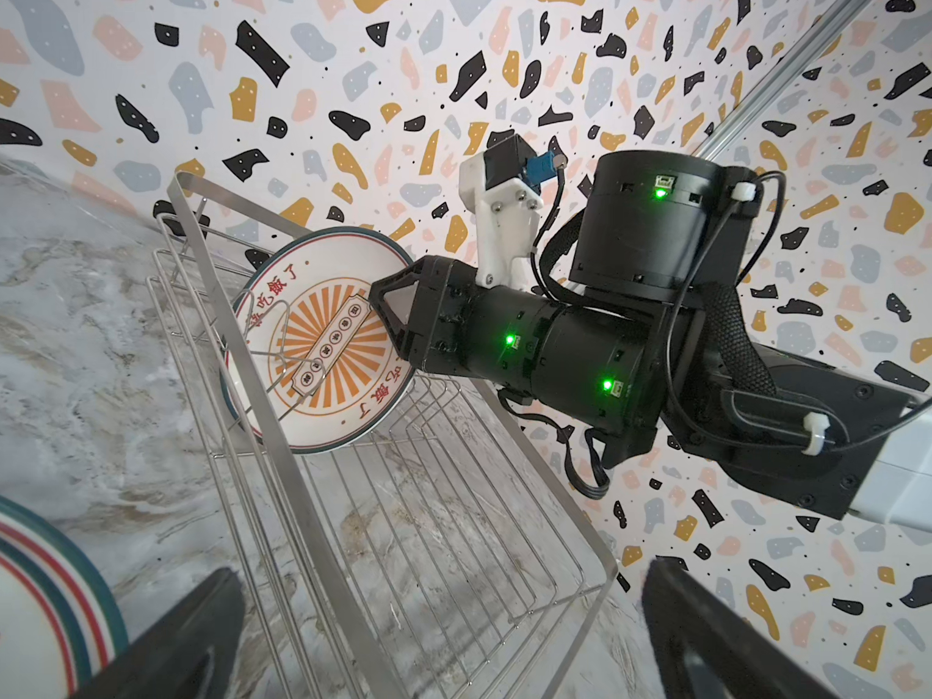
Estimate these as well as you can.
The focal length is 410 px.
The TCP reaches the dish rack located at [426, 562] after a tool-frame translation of 0.011 metres left, 0.242 metres down and 0.200 metres forward.
